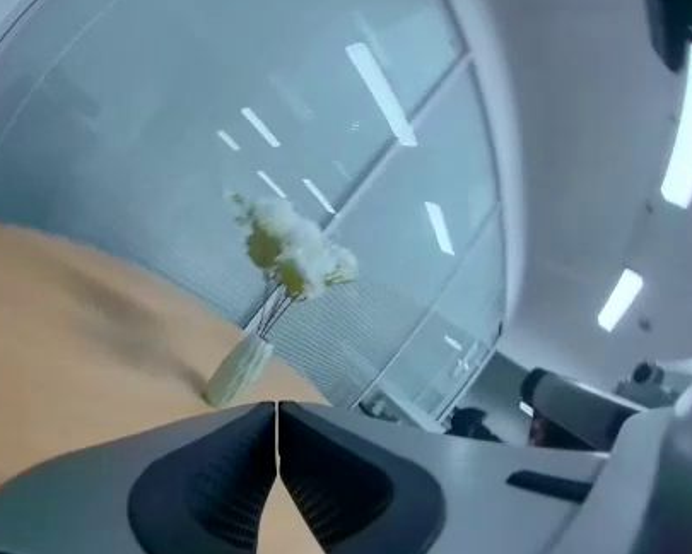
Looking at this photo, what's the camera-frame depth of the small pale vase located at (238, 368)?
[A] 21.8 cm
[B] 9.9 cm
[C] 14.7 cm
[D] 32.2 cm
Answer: D
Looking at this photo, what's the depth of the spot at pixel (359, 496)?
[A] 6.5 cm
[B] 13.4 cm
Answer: A
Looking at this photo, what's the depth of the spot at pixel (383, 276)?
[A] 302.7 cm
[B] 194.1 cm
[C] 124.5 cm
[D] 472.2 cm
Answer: C
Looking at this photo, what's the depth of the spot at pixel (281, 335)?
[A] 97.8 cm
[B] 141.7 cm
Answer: A
